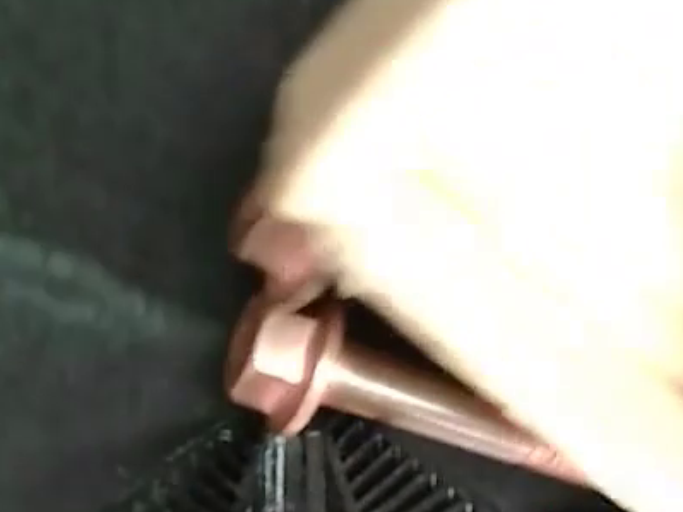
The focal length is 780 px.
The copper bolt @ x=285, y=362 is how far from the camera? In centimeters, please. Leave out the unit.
11.1
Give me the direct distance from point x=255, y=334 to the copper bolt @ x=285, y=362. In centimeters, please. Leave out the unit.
0.6
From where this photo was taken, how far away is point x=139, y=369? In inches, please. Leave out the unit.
4.8
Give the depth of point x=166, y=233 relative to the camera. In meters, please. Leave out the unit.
0.116
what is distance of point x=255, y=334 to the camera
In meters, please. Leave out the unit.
0.111
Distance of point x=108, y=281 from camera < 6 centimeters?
no
